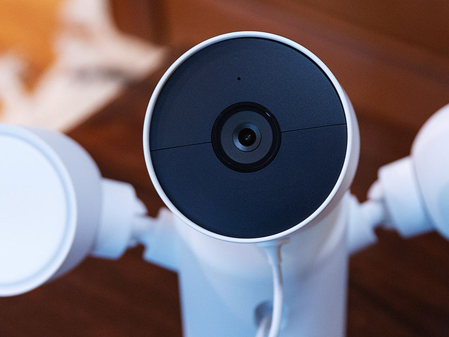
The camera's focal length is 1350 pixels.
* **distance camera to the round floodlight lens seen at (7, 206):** 0.590m
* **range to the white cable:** 0.576m
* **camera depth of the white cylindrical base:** 0.601m
